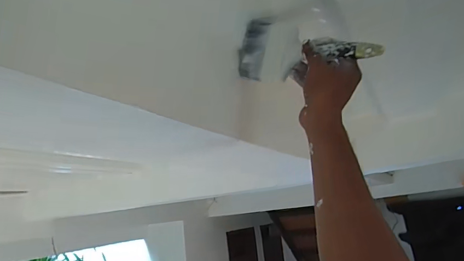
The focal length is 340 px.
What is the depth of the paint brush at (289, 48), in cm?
52.0
